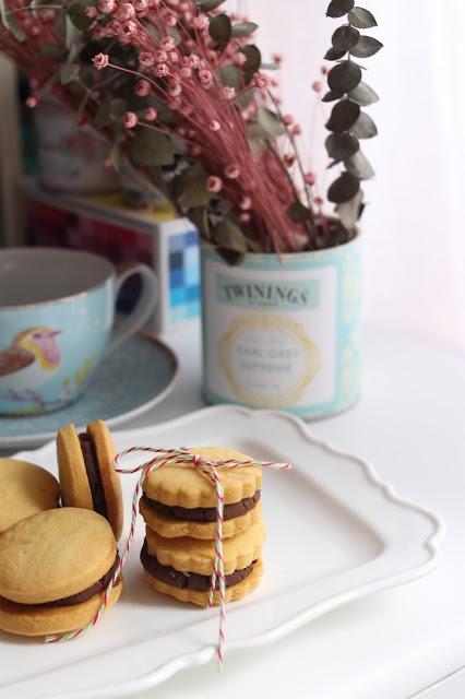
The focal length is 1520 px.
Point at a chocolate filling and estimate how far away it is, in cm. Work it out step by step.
Location: (203, 510)
Opposite edges: (145, 504), (254, 506)
Apparent size = √((254 − 145)² + (506 − 504)²) = 109 px
Real size ≈ 4.3 cm
Depth = focal length × real size / apparent size = 1520 × 4.3 / 109 = 60.0 cm
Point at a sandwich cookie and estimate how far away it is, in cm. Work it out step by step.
Location: (197, 565)
Opposite edges: (144, 568), (261, 563)
Apparent size = √((261 − 144)² + (568 − 563)²) = 117 px
Real size ≈ 4.7 cm
Depth = focal length × real size / apparent size = 1520 × 4.7 / 117 = 61.1 cm
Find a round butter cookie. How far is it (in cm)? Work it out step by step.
Location: (197, 526)
Opposite edges: (145, 522), (258, 521)
Apparent size = √((258 − 145)² + (522 − 521)²) = 113 px
Real size ≈ 4.5 cm
Depth = focal length × real size / apparent size = 1520 × 4.5 / 113 = 60.5 cm
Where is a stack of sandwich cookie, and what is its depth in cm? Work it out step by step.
Location: (198, 528)
Opposite edges: (194, 603), (211, 447)
Apparent size = √((211 − 194)² + (603 − 447)²) = 157 px
Real size ≈ 6.3 cm
Depth = focal length × real size / apparent size = 1520 × 6.3 / 157 = 61.0 cm
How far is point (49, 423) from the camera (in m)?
0.789
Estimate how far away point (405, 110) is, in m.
0.920
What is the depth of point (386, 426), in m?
0.787
